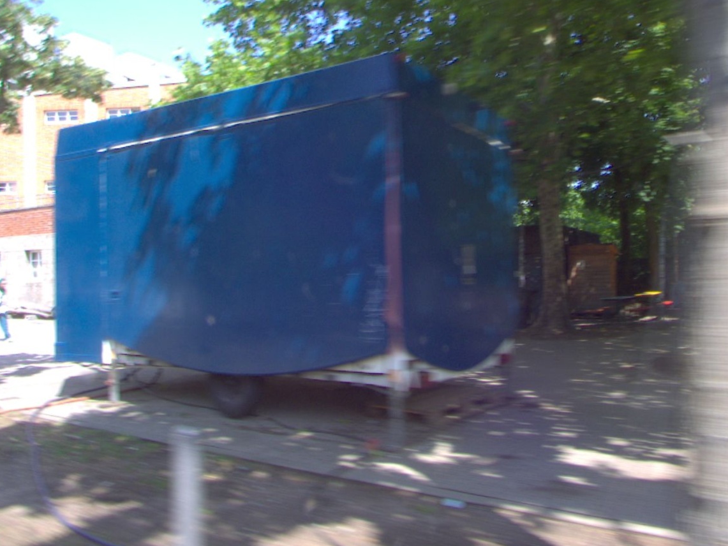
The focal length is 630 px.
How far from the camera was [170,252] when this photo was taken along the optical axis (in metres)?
6.29

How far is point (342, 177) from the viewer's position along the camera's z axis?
5.10 metres

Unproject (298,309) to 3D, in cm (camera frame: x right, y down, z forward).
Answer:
(-56, 30, 538)

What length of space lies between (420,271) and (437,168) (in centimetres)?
91

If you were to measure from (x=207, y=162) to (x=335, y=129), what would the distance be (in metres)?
1.52

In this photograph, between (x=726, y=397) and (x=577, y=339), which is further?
(x=577, y=339)

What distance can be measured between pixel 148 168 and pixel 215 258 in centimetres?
132

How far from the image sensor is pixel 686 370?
26.8ft

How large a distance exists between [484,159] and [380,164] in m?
1.68

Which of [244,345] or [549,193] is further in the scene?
[549,193]

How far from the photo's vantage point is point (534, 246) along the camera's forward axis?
2086cm

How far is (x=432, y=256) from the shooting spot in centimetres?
522

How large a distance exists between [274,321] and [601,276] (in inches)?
664

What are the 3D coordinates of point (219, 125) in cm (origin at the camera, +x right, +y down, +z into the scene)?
(-133, -132, 591)

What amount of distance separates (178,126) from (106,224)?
1.44 meters

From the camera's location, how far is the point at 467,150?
5.84 metres

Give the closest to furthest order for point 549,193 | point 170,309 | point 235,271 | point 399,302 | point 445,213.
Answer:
point 399,302 < point 445,213 < point 235,271 < point 170,309 < point 549,193

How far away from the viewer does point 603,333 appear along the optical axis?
14.8 meters

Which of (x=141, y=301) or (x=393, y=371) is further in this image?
(x=141, y=301)

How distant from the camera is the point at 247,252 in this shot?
5694mm

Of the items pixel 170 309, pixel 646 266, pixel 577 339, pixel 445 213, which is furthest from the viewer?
pixel 646 266

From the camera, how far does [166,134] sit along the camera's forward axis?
20.9ft

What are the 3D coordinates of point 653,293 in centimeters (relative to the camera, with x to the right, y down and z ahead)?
(891, 61, 1876)
